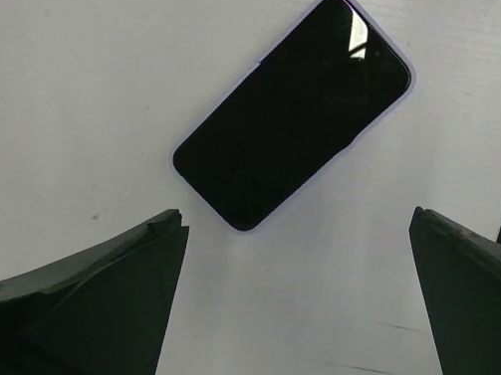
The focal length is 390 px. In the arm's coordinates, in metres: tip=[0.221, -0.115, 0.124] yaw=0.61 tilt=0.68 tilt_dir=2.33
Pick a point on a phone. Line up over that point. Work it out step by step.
Phone: at (335, 73)
Going straight down, the gripper lands at: (322, 167)
Error right in the picture ≈ 0.008 m
Error up in the picture ≈ 0.058 m
Picture right, in the arm's axes = (cos(yaw), sin(yaw)) = (cos(0.61), sin(0.61)) = (0.820, 0.573)
Picture up, in the arm's axes = (-sin(yaw), cos(yaw)) = (-0.573, 0.820)
Move = error right × picture right + error up × picture up = 0.008 × (0.820, 0.573) + 0.058 × (-0.573, 0.820) = (-0.027, 0.052) m
Target = tip + move = (0.221, -0.115) + (-0.027, 0.052) = (0.194, -0.063) m
Length of the move = √((-0.027)² + 0.052²) = 0.059 m
Lined up before moving (within 0.02 m)? 0.059 ≥ 0.02, so no
